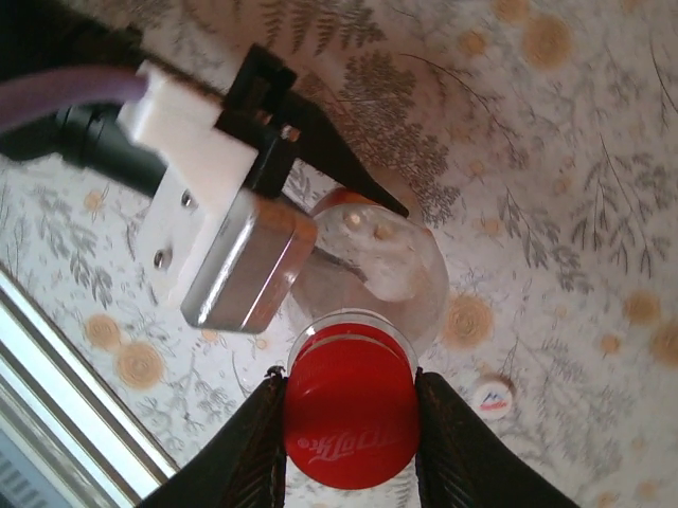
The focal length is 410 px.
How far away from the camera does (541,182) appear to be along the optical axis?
0.32m

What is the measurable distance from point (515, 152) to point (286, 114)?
21.9cm

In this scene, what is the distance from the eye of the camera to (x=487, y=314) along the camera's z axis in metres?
0.33

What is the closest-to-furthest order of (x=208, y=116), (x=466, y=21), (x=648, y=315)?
1. (x=208, y=116)
2. (x=466, y=21)
3. (x=648, y=315)

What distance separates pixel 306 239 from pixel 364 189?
0.08 meters

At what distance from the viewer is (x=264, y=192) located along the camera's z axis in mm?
109

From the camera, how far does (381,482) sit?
0.292 ft

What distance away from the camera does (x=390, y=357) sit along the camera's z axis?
9.2 cm

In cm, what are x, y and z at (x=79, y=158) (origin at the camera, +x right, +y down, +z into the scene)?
(-10.4, -4.0, 16.3)

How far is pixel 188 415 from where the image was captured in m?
0.34

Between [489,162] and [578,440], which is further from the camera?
[578,440]

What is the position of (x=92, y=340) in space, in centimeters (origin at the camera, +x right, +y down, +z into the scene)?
(-20.2, 6.7, 33.4)

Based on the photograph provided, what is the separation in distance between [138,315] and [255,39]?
0.770 ft

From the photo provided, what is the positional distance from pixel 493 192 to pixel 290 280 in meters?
0.25

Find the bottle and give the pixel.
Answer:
[397,270]

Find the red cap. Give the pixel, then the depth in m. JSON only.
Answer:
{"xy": [350, 418], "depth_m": 0.086}

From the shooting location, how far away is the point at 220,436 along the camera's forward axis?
65mm

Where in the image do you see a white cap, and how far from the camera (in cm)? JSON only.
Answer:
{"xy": [489, 397], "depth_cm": 32.2}

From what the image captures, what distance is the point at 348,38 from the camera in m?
0.31

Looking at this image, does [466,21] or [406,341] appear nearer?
[406,341]
